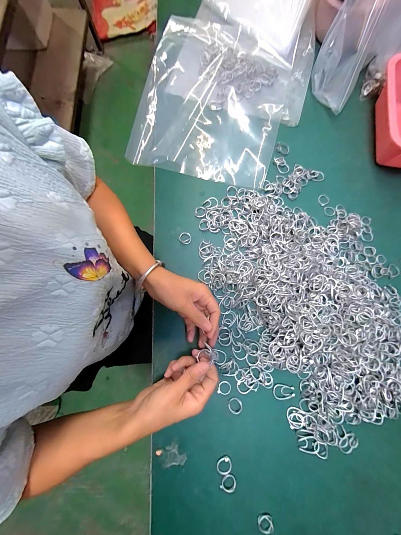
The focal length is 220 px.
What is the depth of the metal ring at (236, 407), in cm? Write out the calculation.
Edge pixels: (235, 397), (235, 415)
Physical span ≈ 2.9 cm
Apparent span = 415 − 397 = 18 px
Distance = focal length × physical span / apparent span = 220 × 2.9 / 18 = 35.4 cm
